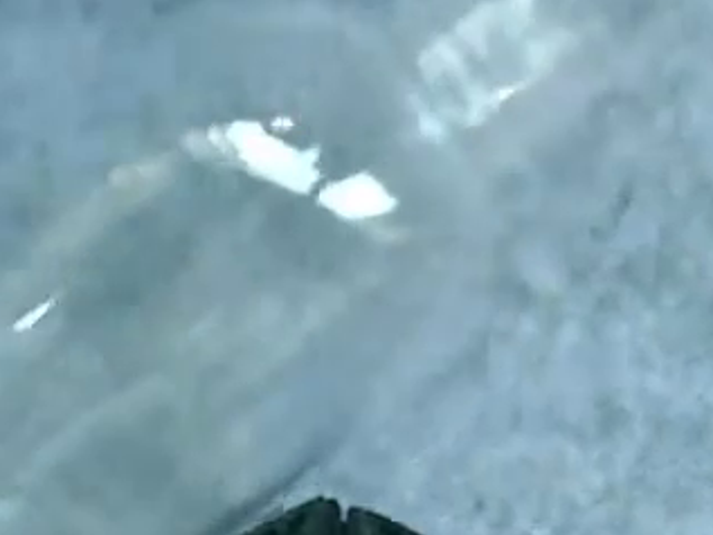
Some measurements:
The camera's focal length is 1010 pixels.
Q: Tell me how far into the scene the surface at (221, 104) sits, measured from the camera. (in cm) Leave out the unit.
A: 12.2
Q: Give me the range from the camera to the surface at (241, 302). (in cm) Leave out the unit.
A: 12.5
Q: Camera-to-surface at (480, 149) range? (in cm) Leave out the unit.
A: 12.2
